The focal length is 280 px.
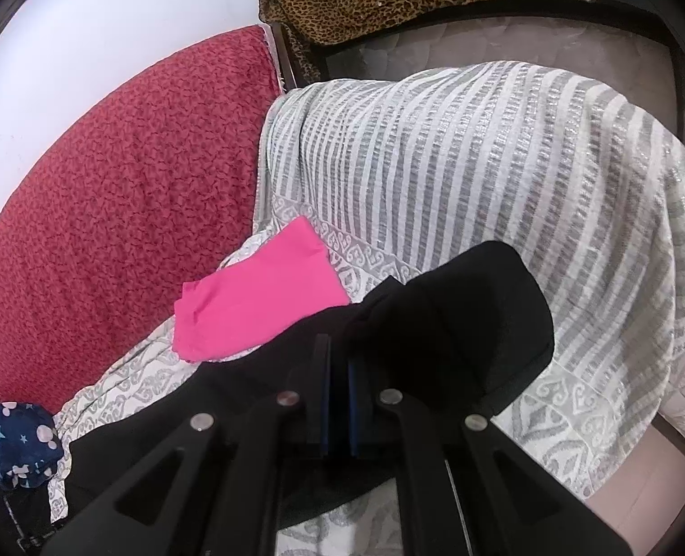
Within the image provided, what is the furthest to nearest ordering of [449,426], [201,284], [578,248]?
[201,284] > [578,248] > [449,426]

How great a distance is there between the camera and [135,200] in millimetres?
370

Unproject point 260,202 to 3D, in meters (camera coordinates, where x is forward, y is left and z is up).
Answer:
(0.492, 0.155, 0.143)

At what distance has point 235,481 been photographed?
0.153ft

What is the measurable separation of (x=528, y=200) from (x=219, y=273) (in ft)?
1.645

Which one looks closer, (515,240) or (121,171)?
(515,240)

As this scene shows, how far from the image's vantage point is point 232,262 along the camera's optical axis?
502mm

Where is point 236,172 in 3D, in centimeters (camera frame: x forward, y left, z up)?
(45.5, 19.4, 19.4)

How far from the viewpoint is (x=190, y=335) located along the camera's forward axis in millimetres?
439

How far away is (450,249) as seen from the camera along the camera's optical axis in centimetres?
29.3

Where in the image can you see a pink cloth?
(260, 292)

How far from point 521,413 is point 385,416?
0.263 meters

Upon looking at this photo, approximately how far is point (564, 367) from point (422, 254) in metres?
0.219

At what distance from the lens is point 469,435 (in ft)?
0.200

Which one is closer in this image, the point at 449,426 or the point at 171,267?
the point at 449,426

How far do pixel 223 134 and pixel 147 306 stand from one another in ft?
1.164

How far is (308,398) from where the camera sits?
8.2 centimetres

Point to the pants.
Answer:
(462, 315)

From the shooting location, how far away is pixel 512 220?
215 millimetres
